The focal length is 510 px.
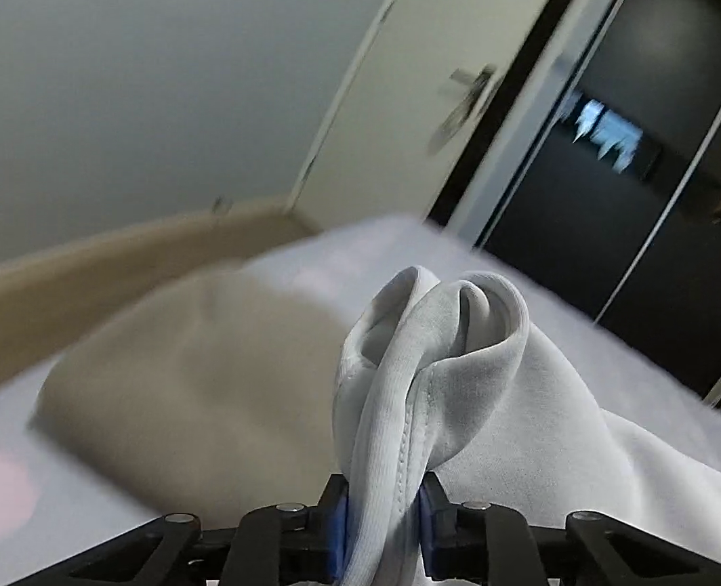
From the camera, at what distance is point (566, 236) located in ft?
7.455

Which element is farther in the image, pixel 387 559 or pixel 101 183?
pixel 101 183

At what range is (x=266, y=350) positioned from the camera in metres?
0.437

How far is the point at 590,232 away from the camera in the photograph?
7.318 ft

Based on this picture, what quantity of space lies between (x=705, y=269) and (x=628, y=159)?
66.2 cm

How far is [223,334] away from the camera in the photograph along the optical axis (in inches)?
17.34

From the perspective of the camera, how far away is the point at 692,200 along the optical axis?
202.3 centimetres

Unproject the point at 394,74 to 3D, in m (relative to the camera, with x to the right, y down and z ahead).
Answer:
(0.146, -1.041, 2.234)

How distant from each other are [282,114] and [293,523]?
2.143 metres

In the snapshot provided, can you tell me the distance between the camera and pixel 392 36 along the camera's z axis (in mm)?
2184

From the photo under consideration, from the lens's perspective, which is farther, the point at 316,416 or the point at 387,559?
the point at 316,416

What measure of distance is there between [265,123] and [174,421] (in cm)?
184.0

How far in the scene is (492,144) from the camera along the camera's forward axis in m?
2.246

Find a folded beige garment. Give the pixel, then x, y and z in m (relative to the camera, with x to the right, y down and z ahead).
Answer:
[194, 385], at (-0.134, 0.071, 0.384)

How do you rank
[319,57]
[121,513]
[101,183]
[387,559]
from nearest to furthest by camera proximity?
1. [387,559]
2. [121,513]
3. [101,183]
4. [319,57]

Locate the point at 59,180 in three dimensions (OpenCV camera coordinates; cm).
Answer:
(-84.3, -34.0, 121.2)

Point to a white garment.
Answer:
(450, 345)

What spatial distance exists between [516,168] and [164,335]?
7.095 ft

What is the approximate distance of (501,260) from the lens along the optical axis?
239.5 centimetres
